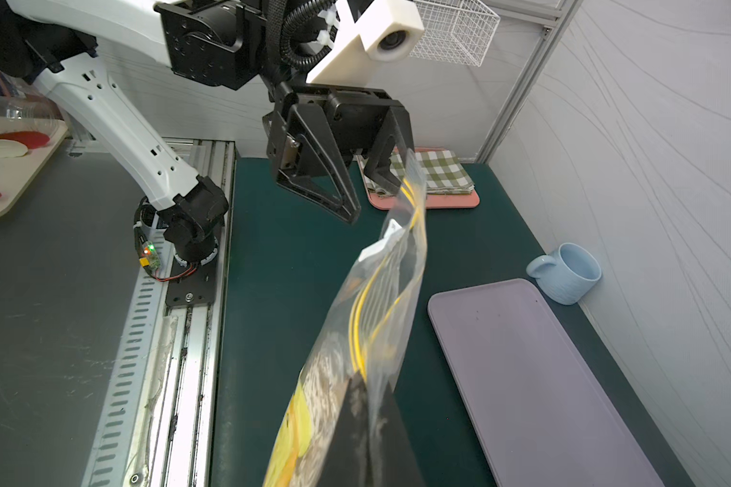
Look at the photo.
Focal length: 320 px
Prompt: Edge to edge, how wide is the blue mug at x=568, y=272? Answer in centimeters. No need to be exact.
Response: 12 centimeters

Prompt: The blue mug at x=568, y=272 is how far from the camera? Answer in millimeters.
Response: 665 millimeters

